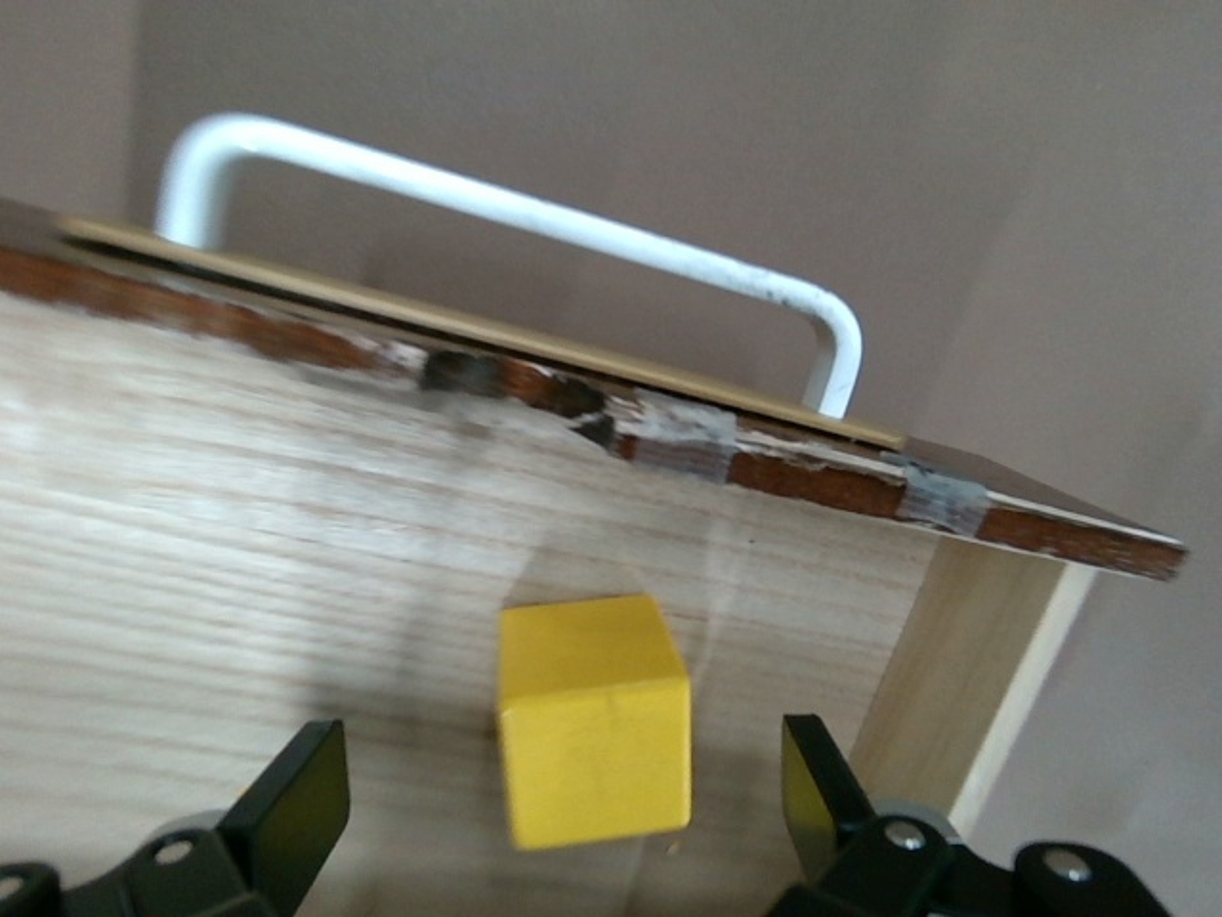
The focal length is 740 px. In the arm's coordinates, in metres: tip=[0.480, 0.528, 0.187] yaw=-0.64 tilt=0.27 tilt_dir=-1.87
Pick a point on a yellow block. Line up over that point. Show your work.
Yellow block: pixel (596, 692)
Where the gripper would land: (556, 575)
Gap right in the picture ≈ 0.008 m
Gap up in the picture ≈ -0.006 m
Picture right, in the arm's axes = (cos(yaw), sin(yaw)) = (cos(-0.64), sin(-0.64)) = (0.802, -0.597)
Picture up, in the arm's axes = (-sin(yaw), cos(yaw)) = (0.597, 0.802)
Move = gap right × picture right + gap up × picture up = 0.008 × (0.802, -0.597) + (-0.006) × (0.597, 0.802) = (0.003, -0.010) m
New position = tip + move = (0.480, 0.528) + (0.003, -0.010) = (0.483, 0.518) m
Distance to move = √(0.003² + (-0.010)²) = 0.010 m
Lined up before moving (within 0.02 m)? 0.010 < 0.02, so yes
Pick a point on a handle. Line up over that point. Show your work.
Handle: pixel (197, 180)
Where the gripper would land: (556, 575)
Gap right in the picture ≈ -0.072 m
Gap up in the picture ≈ 0.115 m
Picture right, in the arm's axes = (cos(yaw), sin(yaw)) = (cos(-0.64), sin(-0.64)) = (0.802, -0.597)
Picture up, in the arm's axes = (-sin(yaw), cos(yaw)) = (0.597, 0.802)
Move = gap right × picture right + gap up × picture up = -0.072 × (0.802, -0.597) + 0.115 × (0.597, 0.802) = (0.011, 0.135) m
New position = tip + move = (0.480, 0.528) + (0.011, 0.135) = (0.491, 0.663) m
Distance to move = √(0.011² + 0.135²) = 0.135 m
Lined up before moving (within 0.02 m)? 0.135 ≥ 0.02, so no
